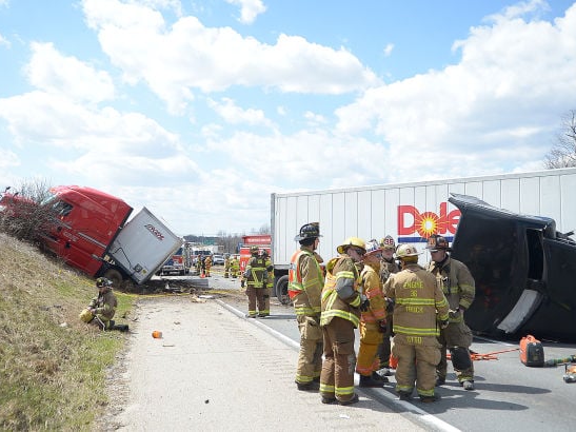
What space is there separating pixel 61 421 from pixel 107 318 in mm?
5518

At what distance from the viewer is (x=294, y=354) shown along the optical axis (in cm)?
797

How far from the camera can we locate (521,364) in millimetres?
7266

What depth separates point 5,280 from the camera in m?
10.1

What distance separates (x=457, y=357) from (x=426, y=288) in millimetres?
1153

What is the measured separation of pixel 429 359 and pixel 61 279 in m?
12.3

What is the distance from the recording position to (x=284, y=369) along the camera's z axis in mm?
6918

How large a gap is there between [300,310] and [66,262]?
15.5 m

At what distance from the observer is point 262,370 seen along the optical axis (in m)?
6.83

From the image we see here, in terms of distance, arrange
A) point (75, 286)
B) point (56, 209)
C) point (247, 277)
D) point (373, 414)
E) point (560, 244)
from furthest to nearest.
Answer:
1. point (56, 209)
2. point (75, 286)
3. point (247, 277)
4. point (560, 244)
5. point (373, 414)

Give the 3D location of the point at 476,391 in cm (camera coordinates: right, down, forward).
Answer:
(213, 198, 588)

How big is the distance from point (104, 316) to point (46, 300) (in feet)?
5.23

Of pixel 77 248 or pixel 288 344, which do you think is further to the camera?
pixel 77 248

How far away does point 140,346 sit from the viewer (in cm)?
868

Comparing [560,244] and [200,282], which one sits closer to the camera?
[560,244]

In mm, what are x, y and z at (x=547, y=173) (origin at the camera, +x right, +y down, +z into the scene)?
(5090, -837, 10229)

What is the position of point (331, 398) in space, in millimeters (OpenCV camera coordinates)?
(445, 1882, 5363)

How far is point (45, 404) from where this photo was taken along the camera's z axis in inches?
193

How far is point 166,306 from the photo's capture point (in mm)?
15441

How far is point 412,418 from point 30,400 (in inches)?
139

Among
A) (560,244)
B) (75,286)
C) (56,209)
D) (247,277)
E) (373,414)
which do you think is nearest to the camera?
(373,414)

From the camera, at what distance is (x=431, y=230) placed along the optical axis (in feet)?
39.1

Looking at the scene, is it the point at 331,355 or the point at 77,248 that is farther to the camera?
the point at 77,248
